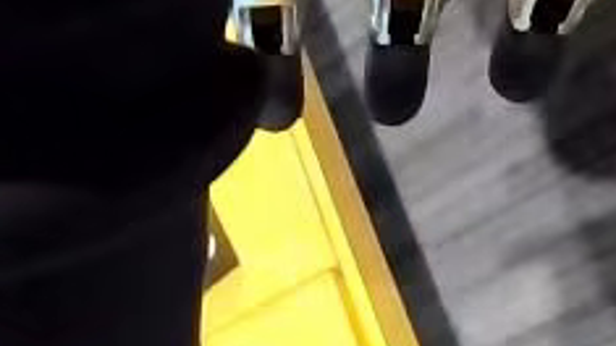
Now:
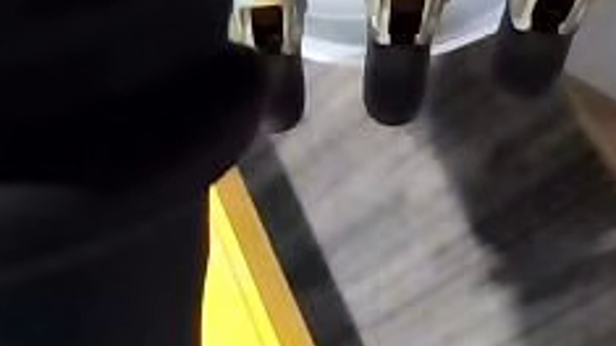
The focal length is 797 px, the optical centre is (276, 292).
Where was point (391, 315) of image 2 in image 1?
[458, 236]
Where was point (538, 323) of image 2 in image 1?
[613, 247]
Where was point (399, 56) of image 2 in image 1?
on the gripper
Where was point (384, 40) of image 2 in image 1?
on the gripper
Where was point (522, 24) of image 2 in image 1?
on the gripper
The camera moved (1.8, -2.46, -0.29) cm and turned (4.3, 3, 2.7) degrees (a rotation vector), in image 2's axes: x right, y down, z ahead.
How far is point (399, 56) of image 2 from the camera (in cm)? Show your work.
In image 1: it moves with the camera, so can't triangulate
Depth by eye ≈ 16.8 cm
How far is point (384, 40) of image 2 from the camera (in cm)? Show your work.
In image 1: it moves with the camera, so can't triangulate
Depth by eye ≈ 16.6 cm
